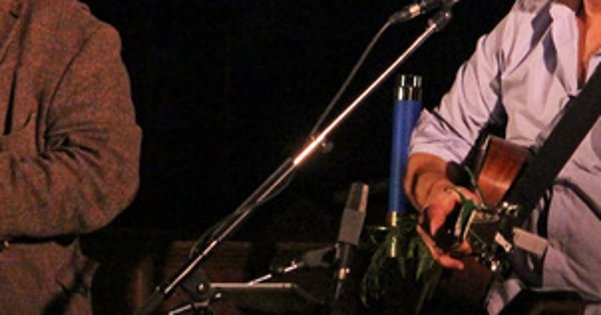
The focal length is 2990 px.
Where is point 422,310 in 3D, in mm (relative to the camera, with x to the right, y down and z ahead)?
(352, 438, 8631)

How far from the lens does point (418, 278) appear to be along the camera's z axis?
850 centimetres

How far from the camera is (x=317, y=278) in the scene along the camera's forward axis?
427 inches

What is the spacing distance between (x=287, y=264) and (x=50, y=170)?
103 centimetres

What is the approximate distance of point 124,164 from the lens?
7.97m

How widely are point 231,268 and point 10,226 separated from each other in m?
3.13

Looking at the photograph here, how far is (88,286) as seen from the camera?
813 centimetres

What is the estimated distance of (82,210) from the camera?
7.77 meters

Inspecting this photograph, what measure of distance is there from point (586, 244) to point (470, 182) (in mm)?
782

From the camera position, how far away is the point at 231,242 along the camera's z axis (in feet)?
35.1

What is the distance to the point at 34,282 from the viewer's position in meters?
7.79

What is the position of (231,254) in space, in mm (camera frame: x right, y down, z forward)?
(-244, 343, 10651)

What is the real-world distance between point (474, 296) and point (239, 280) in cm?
252

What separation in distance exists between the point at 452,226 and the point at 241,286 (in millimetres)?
1768

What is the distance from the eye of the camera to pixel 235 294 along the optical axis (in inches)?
254

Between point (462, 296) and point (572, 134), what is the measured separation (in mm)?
600

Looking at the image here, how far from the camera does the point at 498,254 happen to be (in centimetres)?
812

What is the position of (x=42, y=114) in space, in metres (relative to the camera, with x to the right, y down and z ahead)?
(-0.70, -0.12, 8.07)
